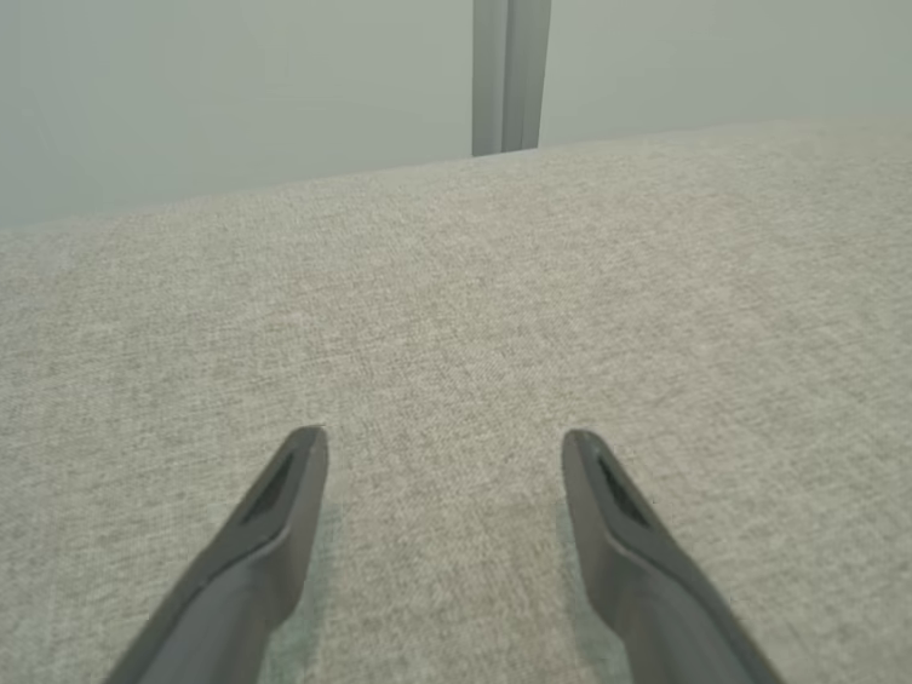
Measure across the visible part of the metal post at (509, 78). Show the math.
Actual size ≈ 7.0 cm
Endpoints: (472, 78), (544, 78)
Size in the image = 544 − 472 = 72 px
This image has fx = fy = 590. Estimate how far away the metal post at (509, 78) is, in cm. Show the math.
Depth = focal length × actual size / size in the image = 590 × 7.0 / 72 = 57.4 cm
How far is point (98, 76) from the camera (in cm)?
45.2
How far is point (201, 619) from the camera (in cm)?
6.9
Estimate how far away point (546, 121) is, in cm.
58.2
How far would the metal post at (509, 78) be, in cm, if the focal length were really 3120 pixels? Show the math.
Depth = focal length × actual size / size in the image = 3120 × 7.0 / 72 = 303.3 cm
